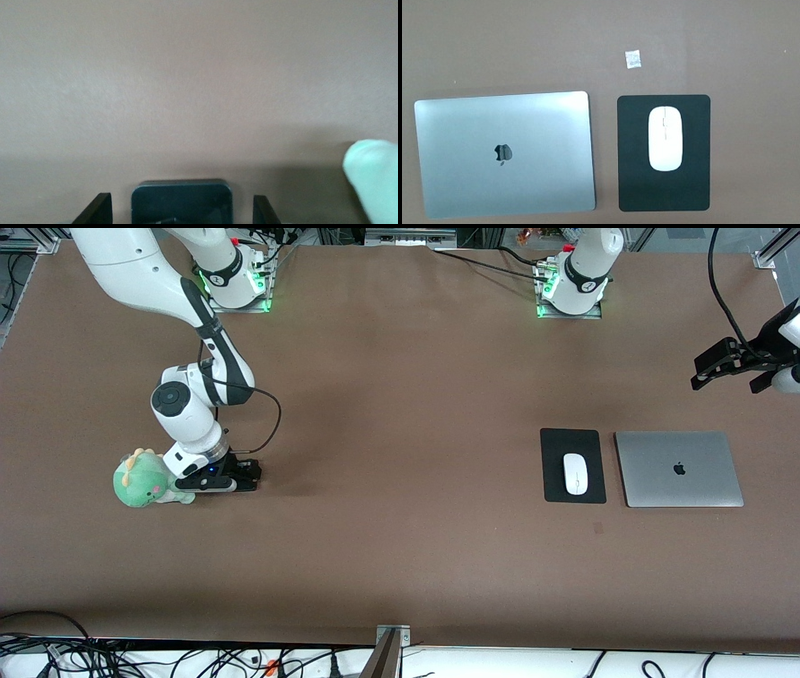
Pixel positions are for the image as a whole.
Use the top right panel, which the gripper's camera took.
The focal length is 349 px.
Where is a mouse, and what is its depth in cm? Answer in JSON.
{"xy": [664, 137], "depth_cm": 61.3}
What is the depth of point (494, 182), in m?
0.610
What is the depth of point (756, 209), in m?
0.626
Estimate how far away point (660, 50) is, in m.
0.602
